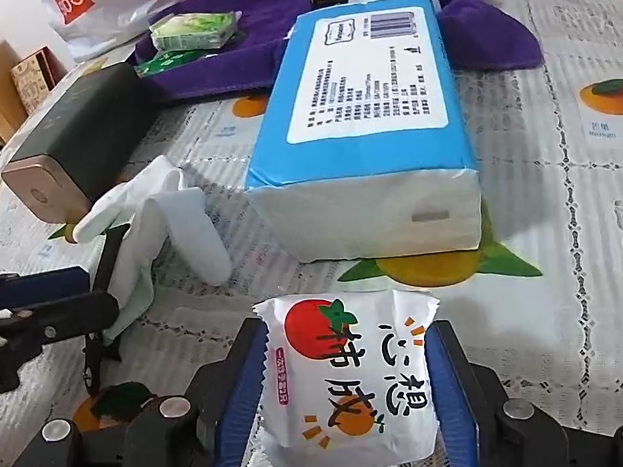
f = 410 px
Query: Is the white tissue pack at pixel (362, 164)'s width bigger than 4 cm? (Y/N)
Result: Y
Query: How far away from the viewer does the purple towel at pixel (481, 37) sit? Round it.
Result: ~25 cm
